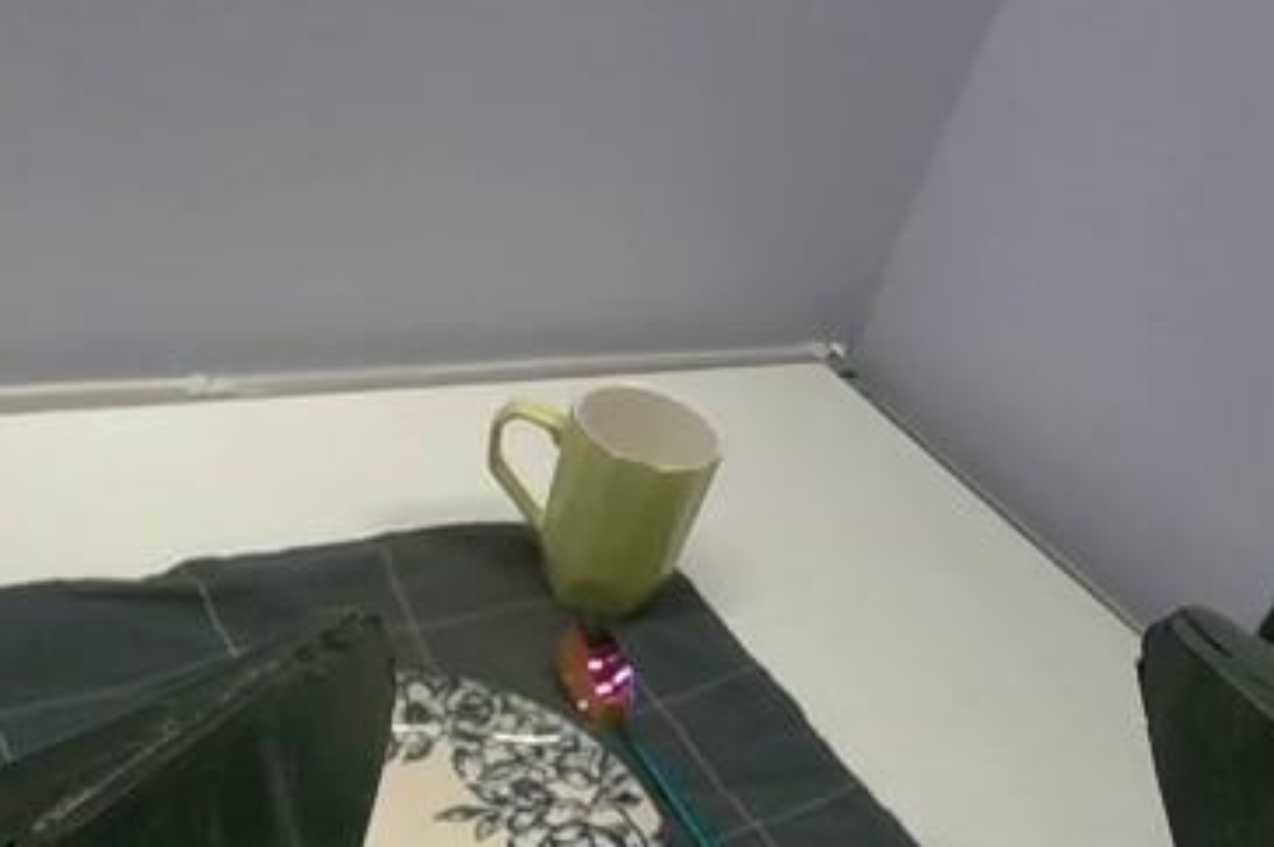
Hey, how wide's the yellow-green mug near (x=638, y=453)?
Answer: 111 mm or so.
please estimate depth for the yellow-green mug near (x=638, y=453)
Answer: It's about 740 mm away.
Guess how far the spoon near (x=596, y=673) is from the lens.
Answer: Approximately 686 mm.
